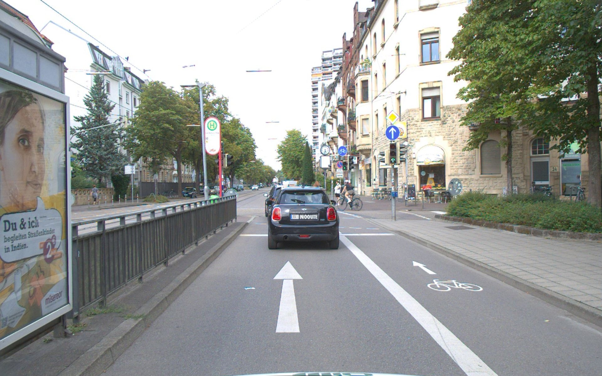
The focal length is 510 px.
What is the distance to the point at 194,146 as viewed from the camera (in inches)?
2896

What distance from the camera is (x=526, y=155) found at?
97.8 feet

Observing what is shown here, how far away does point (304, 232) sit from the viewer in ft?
36.9

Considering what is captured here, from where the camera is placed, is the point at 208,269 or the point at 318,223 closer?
the point at 208,269

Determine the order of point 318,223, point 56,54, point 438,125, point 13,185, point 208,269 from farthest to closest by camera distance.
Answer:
1. point 438,125
2. point 318,223
3. point 208,269
4. point 56,54
5. point 13,185

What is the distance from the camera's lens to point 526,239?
11649mm

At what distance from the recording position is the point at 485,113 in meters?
26.1

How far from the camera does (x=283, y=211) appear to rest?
1122cm

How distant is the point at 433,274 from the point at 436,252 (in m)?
2.82

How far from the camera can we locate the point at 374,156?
154 ft

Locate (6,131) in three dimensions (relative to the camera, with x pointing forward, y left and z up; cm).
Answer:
(354, 209, 35)

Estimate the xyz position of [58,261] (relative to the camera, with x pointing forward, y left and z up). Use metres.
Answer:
(4.28, 2.09, -0.62)

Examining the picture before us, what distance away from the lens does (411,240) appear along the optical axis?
13.5m

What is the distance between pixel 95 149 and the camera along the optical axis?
48523 millimetres

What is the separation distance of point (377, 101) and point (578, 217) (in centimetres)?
3385

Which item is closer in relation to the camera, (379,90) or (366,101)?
(379,90)

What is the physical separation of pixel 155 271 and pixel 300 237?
13.5ft

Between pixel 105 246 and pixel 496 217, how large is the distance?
12449mm

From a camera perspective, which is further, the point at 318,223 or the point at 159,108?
the point at 159,108

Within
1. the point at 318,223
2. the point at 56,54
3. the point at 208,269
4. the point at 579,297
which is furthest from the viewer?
the point at 318,223

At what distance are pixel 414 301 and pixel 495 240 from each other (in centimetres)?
616

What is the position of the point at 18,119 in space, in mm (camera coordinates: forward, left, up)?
(3767, 2138, 461)

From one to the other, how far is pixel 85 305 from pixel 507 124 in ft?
86.0
